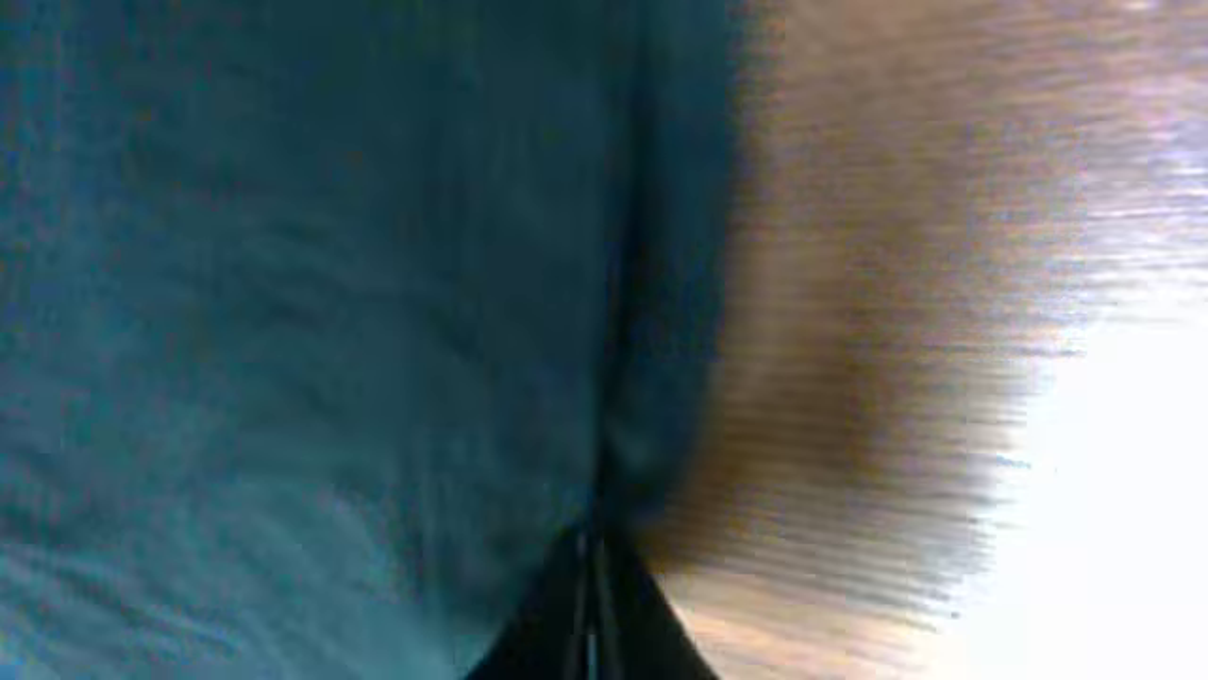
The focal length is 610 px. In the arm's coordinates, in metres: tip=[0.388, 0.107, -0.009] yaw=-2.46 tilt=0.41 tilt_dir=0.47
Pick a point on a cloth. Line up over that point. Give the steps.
Cloth: at (323, 305)
Spot straight below the gripper: (609, 544)
Gap right in the picture ~ -0.054 m
Gap up in the picture ~ 0.035 m
Picture right, in the arm's axes = (cos(yaw), sin(yaw)) = (cos(-2.46), sin(-2.46)) = (-0.777, -0.630)
Picture up, in the arm's axes = (-sin(yaw), cos(yaw)) = (0.630, -0.777)
Move = gap right * picture right + gap up * picture up = -0.054 * (-0.777, -0.630) + 0.035 * (0.630, -0.777) = (0.064, 0.007) m
Target = tip + move = (0.388, 0.107) + (0.064, 0.007) = (0.452, 0.114) m
Distance to move = sqrt(0.064**2 + 0.007**2) = 0.064 m
Already lined up (within 0.02 m)? 0.064 >= 0.02, so no
